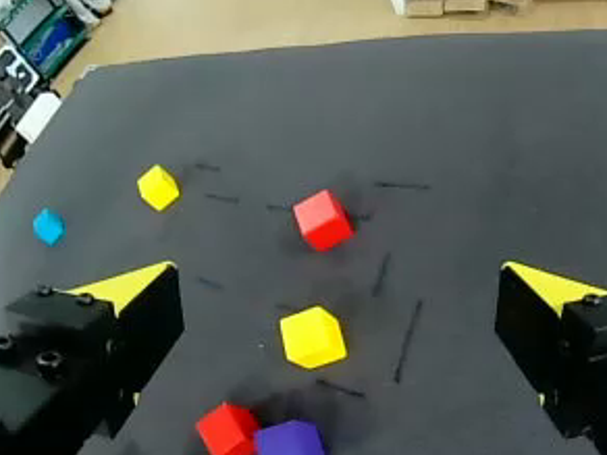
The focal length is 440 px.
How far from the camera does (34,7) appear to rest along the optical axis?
3406 mm

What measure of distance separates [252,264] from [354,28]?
5.390 feet

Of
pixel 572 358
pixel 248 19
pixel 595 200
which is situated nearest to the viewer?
pixel 572 358

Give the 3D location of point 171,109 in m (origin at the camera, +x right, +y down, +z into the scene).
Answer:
(-0.183, -0.154, 0.568)

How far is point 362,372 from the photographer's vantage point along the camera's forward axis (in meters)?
0.28

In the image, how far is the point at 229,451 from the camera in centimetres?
26.4

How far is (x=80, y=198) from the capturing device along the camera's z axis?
1.865 feet

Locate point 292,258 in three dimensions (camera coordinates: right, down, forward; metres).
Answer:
(-0.009, 0.025, 0.354)

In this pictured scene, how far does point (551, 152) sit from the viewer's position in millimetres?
285

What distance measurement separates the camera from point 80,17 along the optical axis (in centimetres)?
355.4

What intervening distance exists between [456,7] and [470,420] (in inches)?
63.71

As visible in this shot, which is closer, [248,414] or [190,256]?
[248,414]

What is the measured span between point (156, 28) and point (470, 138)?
307.2 centimetres

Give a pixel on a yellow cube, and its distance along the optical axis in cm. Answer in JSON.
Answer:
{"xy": [314, 337], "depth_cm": 27.6}

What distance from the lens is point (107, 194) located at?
1.762 ft

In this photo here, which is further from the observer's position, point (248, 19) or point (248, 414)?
point (248, 19)

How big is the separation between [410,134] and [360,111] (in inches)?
2.48

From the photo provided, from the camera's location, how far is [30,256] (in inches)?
22.16
